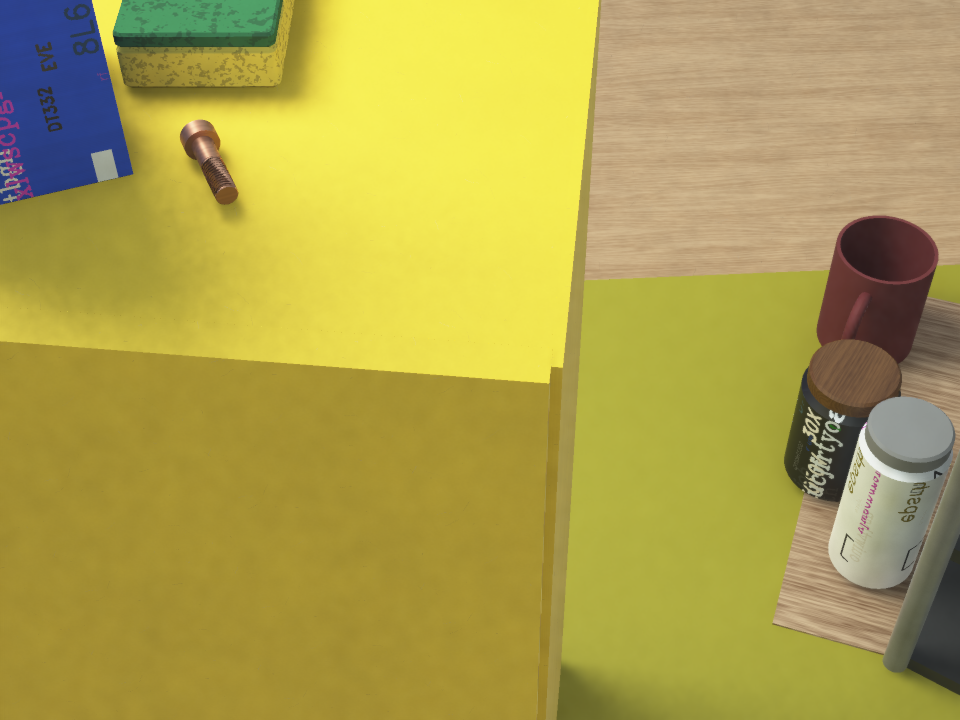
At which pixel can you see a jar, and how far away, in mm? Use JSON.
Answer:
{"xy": [836, 413], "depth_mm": 1042}

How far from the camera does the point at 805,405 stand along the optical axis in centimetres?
106.0

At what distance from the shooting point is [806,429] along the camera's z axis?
1.070m

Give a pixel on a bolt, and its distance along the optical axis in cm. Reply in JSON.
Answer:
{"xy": [209, 159], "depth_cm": 48.6}

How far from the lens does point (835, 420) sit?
3.420ft

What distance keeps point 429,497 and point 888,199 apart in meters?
2.050

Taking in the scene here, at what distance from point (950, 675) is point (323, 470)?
2.185 ft

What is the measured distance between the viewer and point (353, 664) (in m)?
0.562

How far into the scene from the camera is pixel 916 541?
101.9 cm

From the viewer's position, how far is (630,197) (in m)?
2.397

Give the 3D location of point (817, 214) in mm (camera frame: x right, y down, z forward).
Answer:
(544, -235, 2365)

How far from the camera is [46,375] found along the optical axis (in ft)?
1.489

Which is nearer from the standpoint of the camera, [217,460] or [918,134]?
[217,460]

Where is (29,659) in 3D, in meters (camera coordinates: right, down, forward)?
(-0.181, 0.120, 0.588)

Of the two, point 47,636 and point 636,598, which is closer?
point 47,636

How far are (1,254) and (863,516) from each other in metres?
0.691

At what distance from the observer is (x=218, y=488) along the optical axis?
488 millimetres

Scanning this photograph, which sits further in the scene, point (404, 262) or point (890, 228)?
point (890, 228)

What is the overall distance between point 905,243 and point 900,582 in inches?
11.46
